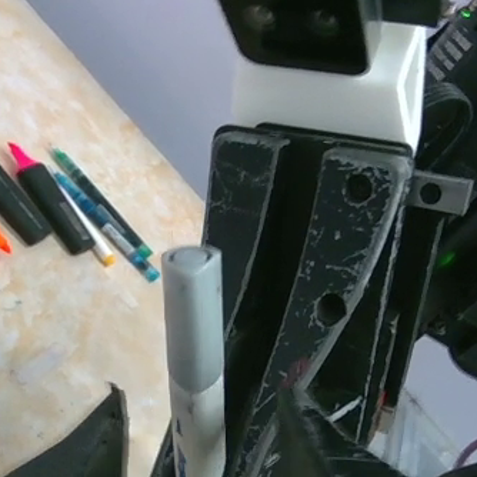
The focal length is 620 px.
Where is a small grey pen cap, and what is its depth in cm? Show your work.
Location: (193, 312)
Edges: (190, 246), (197, 391)
Apparent size = sqrt((197 - 190)**2 + (391 - 246)**2) = 145 px
Actual size ~ 3.2 cm
Distance = focal length * actual size / apparent size = 620 * 3.2 / 145 = 13.7 cm
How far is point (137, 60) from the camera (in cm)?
66.7
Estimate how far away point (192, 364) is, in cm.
13.3
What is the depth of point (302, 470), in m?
0.093
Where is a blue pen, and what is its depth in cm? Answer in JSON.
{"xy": [87, 206], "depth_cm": 49.3}
